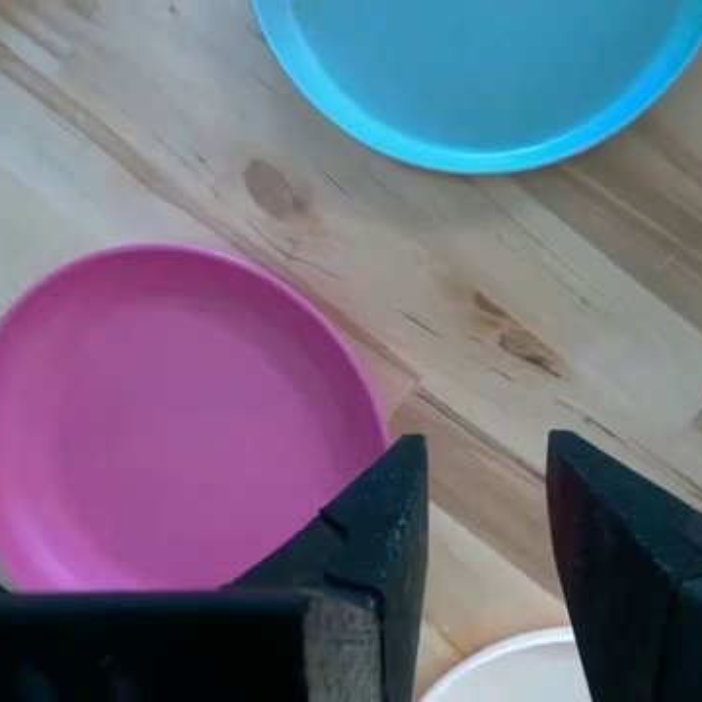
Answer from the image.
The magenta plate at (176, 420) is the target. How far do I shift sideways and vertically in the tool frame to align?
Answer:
Left 12.9 centimeters, down 7.7 centimeters
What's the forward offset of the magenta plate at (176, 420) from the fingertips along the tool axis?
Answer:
16.9 centimeters
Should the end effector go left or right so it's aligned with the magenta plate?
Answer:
Left
